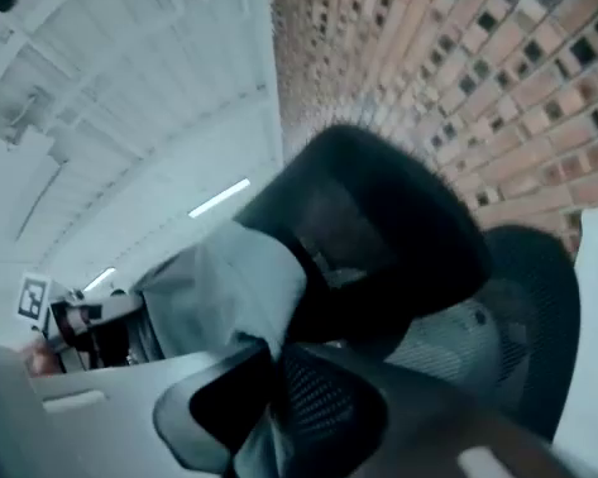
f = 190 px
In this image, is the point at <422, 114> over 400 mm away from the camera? Yes
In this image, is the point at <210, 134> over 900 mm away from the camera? Yes
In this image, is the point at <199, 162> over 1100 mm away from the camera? Yes
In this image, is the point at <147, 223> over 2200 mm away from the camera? Yes
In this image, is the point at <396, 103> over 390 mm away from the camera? Yes
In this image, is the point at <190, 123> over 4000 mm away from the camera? No
